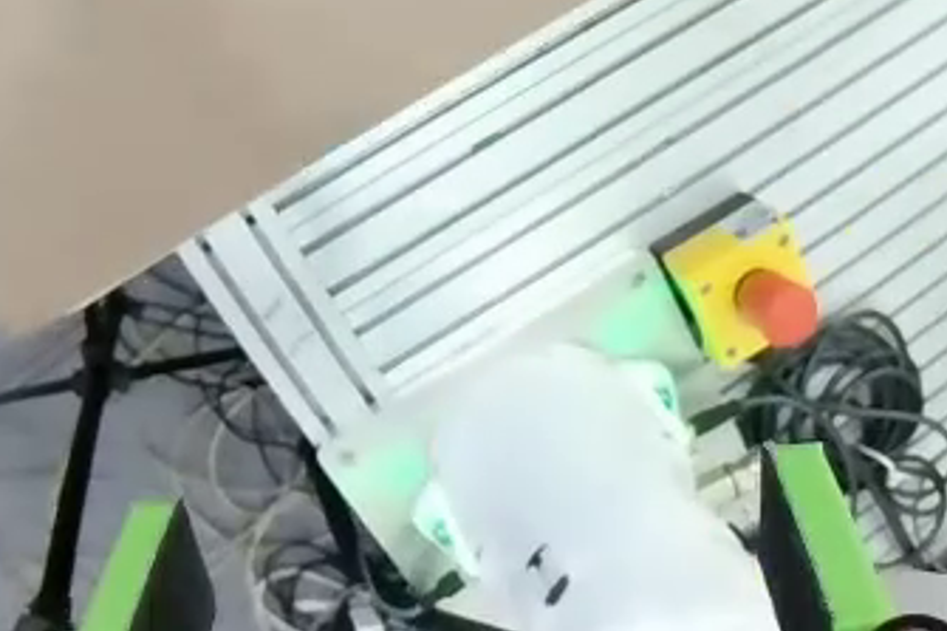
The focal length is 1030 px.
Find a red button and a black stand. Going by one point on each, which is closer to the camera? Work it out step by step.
Red button: at (778, 304), depth ≈ 56.3 cm
Black stand: at (100, 374), depth ≈ 96.7 cm
Depths: 56.3 < 96.7
Answer: red button
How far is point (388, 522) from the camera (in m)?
0.628
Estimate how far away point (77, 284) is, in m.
0.417
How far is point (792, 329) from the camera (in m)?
0.563
